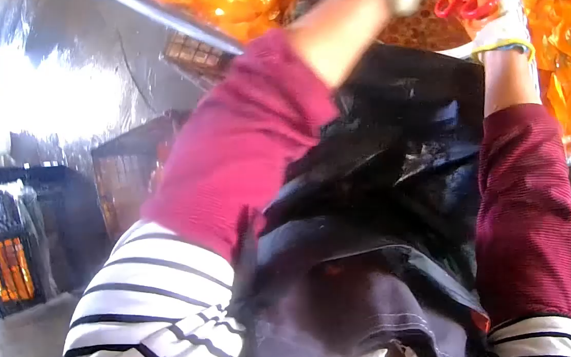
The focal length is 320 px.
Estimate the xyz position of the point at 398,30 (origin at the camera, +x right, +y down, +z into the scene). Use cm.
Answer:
(24.5, -32.3, 61.0)

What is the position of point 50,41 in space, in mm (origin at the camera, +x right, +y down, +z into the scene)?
(-1497, -727, 1422)

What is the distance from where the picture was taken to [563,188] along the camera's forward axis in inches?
7.95

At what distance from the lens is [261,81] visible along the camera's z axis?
0.240m

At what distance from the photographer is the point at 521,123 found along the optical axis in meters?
0.227

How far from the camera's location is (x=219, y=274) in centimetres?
19.0

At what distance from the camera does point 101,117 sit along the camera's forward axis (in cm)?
122.3

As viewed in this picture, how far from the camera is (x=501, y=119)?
0.246 metres

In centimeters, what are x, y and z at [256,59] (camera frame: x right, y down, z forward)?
(-2.4, -9.1, 23.3)

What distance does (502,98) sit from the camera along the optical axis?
258mm

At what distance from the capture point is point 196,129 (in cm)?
23.6

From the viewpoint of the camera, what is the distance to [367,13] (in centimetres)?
23.1
